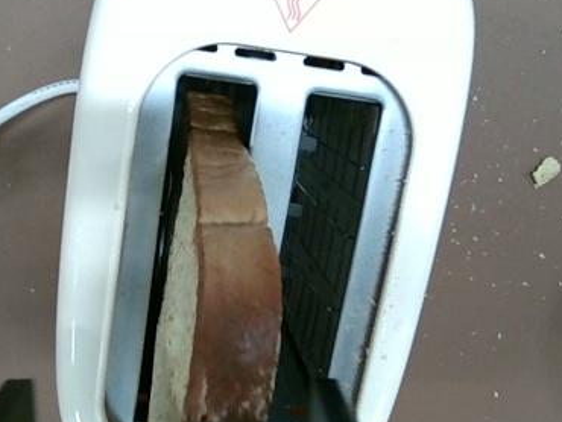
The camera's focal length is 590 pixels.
Range to pixel (406,213)? Roughly is fine.
=> around 20 cm
Farther one, pixel (315,383) or pixel (498,387)?
=> pixel (498,387)
How much distance separates the camera from pixel (406,223)? Roughly is fine.
=> around 20 cm
